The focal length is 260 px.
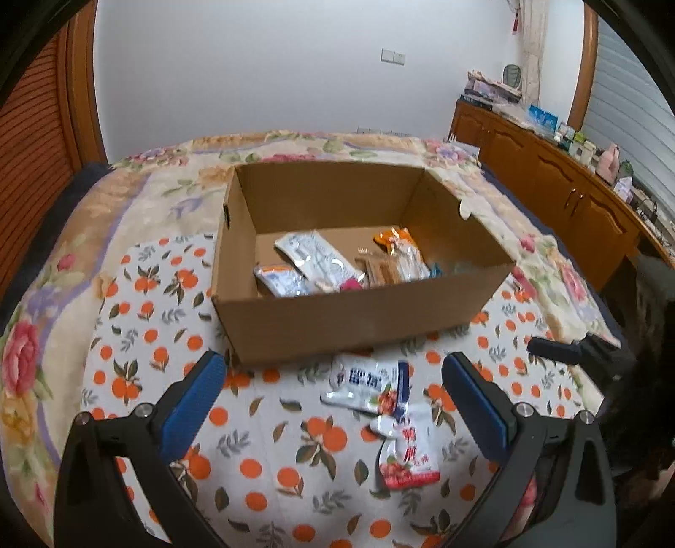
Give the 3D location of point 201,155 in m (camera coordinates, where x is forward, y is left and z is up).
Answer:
(0.687, 0.434, 0.403)

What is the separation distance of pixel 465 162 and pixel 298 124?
1099 millimetres

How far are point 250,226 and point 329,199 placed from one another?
130 millimetres

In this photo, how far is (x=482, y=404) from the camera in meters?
0.072

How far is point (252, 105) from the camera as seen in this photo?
4.218ft

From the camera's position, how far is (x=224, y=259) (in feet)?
0.691

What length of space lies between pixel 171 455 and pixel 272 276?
27.8cm

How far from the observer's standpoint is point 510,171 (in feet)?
4.036

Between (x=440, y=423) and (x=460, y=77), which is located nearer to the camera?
(x=440, y=423)

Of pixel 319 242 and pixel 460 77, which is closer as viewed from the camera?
pixel 319 242

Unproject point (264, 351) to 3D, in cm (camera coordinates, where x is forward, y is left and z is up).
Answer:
(23.7, 6.8, -6.8)

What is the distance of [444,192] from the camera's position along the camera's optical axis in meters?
0.352

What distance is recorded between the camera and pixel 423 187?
15.60 inches

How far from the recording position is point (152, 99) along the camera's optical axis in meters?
1.003

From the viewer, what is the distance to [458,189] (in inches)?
28.28

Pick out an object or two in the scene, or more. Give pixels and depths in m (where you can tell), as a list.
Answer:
- wooden cabinet (549, 169)
- flowered bedspread (55, 304)
- brown cardboard box (359, 312): 0.218 m
- orange-print cloth (169, 337): 0.266 m

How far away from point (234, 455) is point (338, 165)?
39.0 cm

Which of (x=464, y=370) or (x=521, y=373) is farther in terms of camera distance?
(x=521, y=373)
